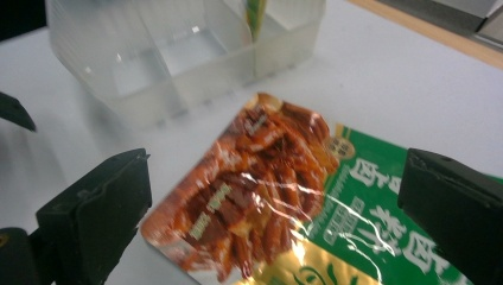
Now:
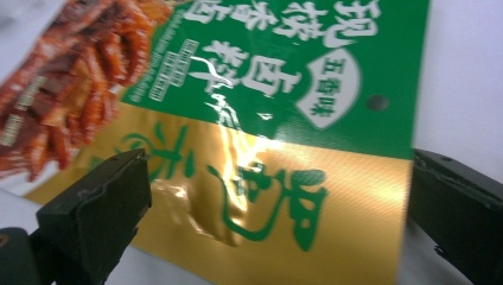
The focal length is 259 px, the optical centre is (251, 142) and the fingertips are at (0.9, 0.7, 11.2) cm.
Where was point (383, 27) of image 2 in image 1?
out of view
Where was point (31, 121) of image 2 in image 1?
[219, 224]
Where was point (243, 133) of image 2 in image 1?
out of view
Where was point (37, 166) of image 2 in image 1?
[223, 268]
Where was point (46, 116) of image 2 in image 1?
[234, 225]
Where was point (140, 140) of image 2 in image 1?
[315, 275]
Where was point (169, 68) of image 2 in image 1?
[340, 218]
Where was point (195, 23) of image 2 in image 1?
[359, 183]
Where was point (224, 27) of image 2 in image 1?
[384, 196]
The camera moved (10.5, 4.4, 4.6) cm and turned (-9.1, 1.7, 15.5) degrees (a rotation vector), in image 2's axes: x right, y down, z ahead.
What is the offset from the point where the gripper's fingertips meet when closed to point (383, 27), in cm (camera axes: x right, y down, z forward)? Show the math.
Match in image 1: out of view, so can't triangulate
Estimated depth ≈ 11.8 cm
Right of the camera = (x - centre x) * depth / focal length = (383 - 251) * 11.8 / 259 = 6.0 cm
Down from the camera = (y - centre y) * depth / focal length = (27 - 142) * 11.8 / 259 = -5.2 cm
Offset = (right, down, depth) - fingertips = (6.0, -5.2, 11.8) - (0.9, 0.7, 11.2) = (5.1, -5.9, 0.6) cm
Between the fingers? no
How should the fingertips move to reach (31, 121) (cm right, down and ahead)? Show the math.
Match in image 1: (219, 224)
Lens distortion: small
With the camera's turn undone = (219, 224) rotated by (9.1, -1.7, -15.5) degrees = (230, 187)
Parallax in x = 230 - 31 = 199 px
Pixels from centre = 230 - 251 = -21 px
Depth = (focal length * move right - pixels from centre * move ahead) / parallax = (259 * 10.5 - (-21) * 4.6) / 199 = (2719.5 - (-96.6)) / 199 = 2816.1 / 199 = 14.2 cm
Right of the camera = (x - centre x) * depth / focal length = (31 - 251) * 14.2 / 259 = -12.1 cm
Down from the camera = (y - centre y) * depth / focal length = (121 - 142) * 14.2 / 259 = -1.2 cm
Offset = (right, down, depth) - fingertips = (-12.1, -1.2, 14.2) - (0.9, 0.7, 11.2) = (-13.0, -1.9, 3.0) cm
Between the fingers? no
